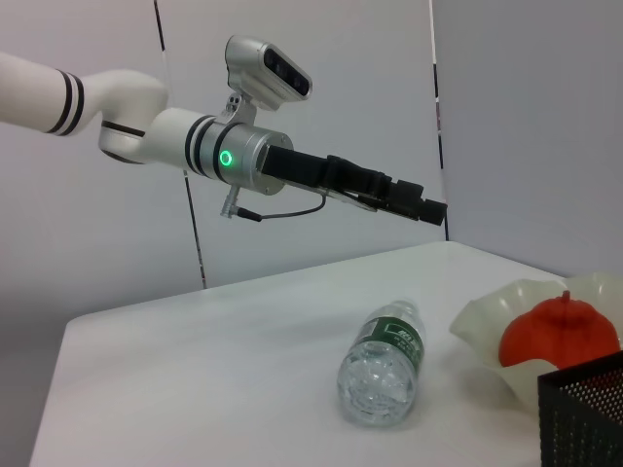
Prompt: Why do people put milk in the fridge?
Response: Keeping milk cold slows the growth of bacteria, so it stays fresh longer.

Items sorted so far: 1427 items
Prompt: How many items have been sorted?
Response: 1427 items have been sorted so far.

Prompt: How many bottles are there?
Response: There is one bottle.

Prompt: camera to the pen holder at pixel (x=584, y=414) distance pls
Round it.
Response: about 25 centimetres

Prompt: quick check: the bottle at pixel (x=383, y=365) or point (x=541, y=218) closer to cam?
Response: the bottle at pixel (x=383, y=365)

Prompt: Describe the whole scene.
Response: A white robot arm with a camera mounted on it extends from the left above a white table. On the table are a clear plastic bottle lying down, a pale wavy-edged bowl with a red-orange object in it, and part of a black mesh container. Plain light grey panels stand behind the table.

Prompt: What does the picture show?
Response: A white robot arm with a black gripper reaches over a white table holding a clear bottle, a pale bowl and a black mesh container.

